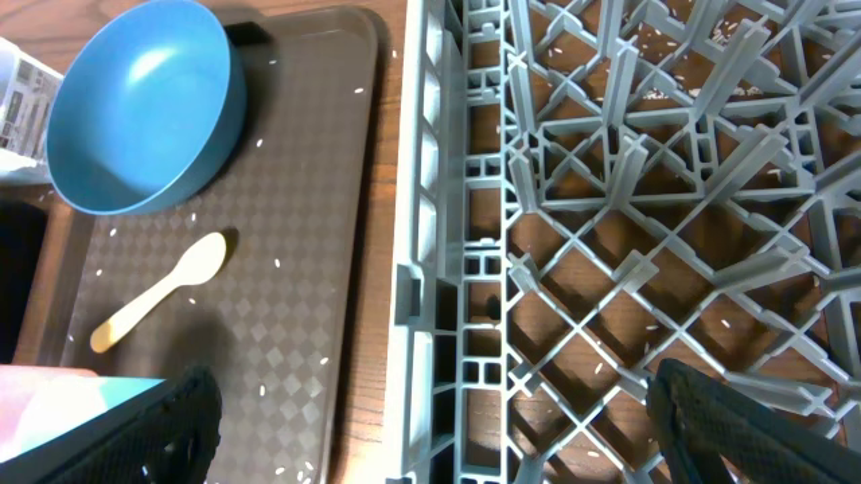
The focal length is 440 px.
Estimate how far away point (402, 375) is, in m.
0.20
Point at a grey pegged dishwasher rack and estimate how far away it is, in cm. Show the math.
Position in the image: (444, 261)
Opposite edges: (396, 242), (837, 242)
Apparent size = 837 - 396 = 441 px
Real size ≈ 23.4 cm
Distance = focal length · real size / apparent size = 440 · 23.4 / 441 = 23.3 cm
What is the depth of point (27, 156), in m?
0.41
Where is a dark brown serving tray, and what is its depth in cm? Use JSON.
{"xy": [252, 323], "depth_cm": 33.9}
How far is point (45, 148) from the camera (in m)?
0.38
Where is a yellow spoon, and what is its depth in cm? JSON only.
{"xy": [202, 261], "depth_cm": 36.0}
